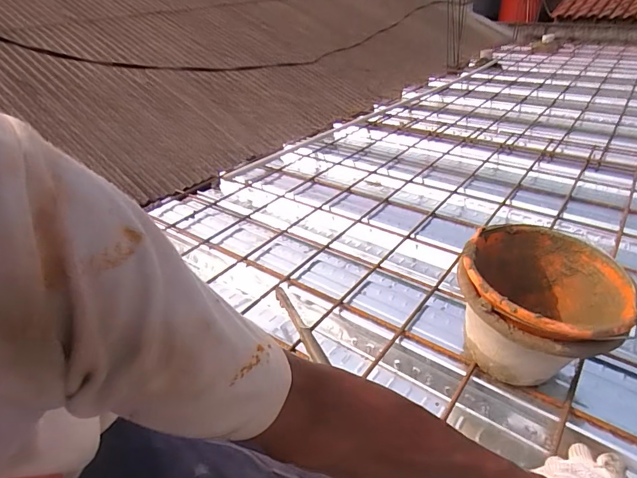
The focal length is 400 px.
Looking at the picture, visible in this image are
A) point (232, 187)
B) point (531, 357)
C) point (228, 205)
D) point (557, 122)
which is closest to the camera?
point (531, 357)

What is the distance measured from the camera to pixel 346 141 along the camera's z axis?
5.297ft

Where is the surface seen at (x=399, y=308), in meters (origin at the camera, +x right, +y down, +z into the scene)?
(0.169, 0.144, 0.813)

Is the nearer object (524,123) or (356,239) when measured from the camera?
(356,239)

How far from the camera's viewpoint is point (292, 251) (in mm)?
1021

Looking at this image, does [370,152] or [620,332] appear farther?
[370,152]

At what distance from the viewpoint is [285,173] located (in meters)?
1.409

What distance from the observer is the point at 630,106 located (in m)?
1.650

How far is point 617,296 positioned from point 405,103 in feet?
5.029

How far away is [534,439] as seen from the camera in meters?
0.604

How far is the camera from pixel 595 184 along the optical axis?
3.890 feet

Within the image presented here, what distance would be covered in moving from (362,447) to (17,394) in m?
0.228

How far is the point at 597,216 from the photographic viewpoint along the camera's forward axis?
3.296ft

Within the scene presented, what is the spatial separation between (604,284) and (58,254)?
714 mm

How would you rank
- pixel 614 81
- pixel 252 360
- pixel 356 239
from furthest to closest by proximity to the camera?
pixel 614 81 → pixel 356 239 → pixel 252 360

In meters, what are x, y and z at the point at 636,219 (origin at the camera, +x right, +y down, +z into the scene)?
(0.835, -0.052, 0.976)

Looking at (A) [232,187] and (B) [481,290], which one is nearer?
(B) [481,290]

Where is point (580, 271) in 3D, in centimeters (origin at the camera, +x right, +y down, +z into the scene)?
(44.6, 5.5, 64.0)

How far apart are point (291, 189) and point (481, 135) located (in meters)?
0.839

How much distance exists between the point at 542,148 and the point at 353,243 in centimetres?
89.0

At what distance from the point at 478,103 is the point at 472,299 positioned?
158.0cm

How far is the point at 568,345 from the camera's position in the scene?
0.502 meters

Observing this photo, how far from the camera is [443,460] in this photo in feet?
1.026
